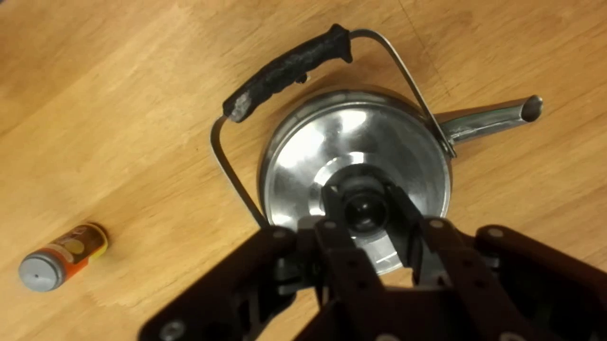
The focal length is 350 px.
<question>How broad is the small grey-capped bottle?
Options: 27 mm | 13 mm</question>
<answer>27 mm</answer>
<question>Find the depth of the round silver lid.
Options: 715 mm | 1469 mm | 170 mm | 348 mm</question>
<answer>170 mm</answer>
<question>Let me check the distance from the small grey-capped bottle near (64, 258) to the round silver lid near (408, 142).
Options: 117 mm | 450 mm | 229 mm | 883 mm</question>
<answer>229 mm</answer>
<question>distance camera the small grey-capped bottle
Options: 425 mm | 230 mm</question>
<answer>230 mm</answer>
